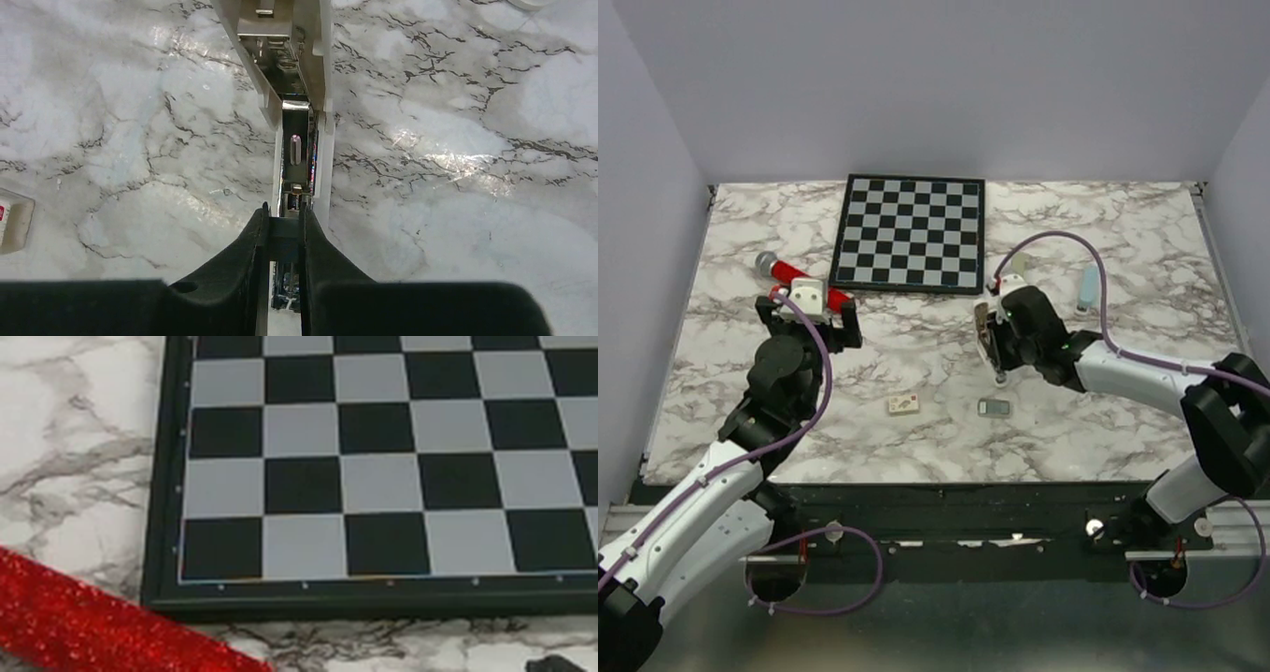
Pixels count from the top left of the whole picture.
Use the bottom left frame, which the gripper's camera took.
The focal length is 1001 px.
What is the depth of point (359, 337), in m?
0.518
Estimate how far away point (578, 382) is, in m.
0.492
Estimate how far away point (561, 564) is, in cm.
42.3
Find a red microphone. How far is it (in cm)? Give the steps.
Location: (36, 617)
Edge pixels: (13, 656), (50, 572)
Span in pixels = √((50 - 13)² + (656 - 572)²) = 92 px
True span ≈ 3.7 cm
Depth = focal length · true span / span in pixels = 1001 · 3.7 / 92 = 40.3 cm
